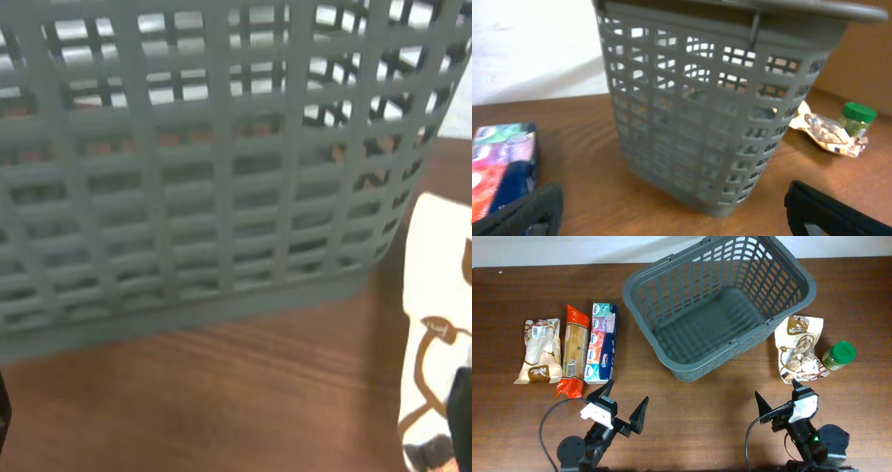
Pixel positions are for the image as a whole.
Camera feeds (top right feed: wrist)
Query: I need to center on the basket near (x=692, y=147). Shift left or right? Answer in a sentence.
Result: Measured against the claw, the basket near (x=692, y=147) lies right.
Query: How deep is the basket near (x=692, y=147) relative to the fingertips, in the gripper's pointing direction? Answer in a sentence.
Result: The forward distance from the fingertips along the gripper's pointing direction to the basket near (x=692, y=147) is 13.5 cm.
